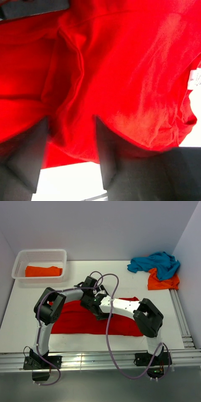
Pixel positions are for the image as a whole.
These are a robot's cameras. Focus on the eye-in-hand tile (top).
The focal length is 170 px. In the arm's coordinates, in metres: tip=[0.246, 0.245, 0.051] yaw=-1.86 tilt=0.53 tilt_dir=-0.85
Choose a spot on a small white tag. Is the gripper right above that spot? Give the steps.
Small white tag: at (197, 79)
Going straight down, the gripper lands at: (69, 117)
Gap right in the picture ≈ 0.176 m
Gap up in the picture ≈ 0.015 m
Picture right, in the arm's axes = (cos(yaw), sin(yaw)) = (cos(-1.86), sin(-1.86)) = (-0.285, -0.958)
Picture up, in the arm's axes = (-sin(yaw), cos(yaw)) = (0.958, -0.285)
Move = gap right × picture right + gap up × picture up = 0.176 × (-0.285, -0.958) + 0.015 × (0.958, -0.285) = (-0.036, -0.173) m
Target = tip + move = (0.246, 0.245) + (-0.036, -0.173) = (0.210, 0.072) m
Distance to move = √((-0.036)² + (-0.173)²) = 0.177 m
Lined up (within 0.02 m)? 0.177 ≥ 0.02, so no
